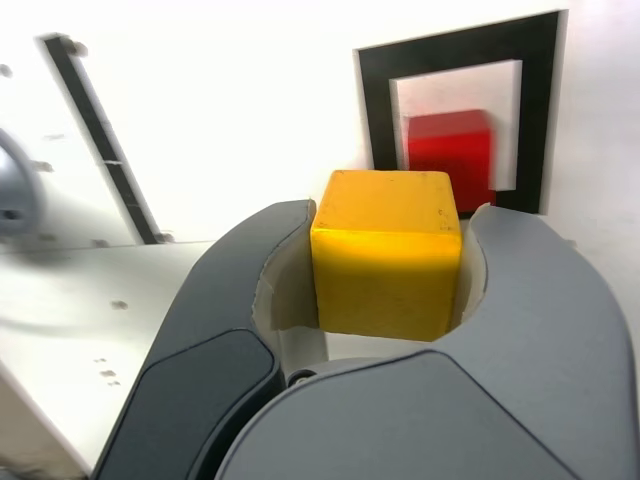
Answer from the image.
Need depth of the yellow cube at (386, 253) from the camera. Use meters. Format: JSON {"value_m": 0.101}
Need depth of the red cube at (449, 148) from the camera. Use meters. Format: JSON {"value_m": 0.177}
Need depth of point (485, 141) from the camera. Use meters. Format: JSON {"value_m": 0.172}
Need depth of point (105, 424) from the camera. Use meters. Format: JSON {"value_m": 0.487}
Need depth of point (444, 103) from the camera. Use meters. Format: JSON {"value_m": 0.209}
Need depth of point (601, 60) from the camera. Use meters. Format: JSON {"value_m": 0.184}
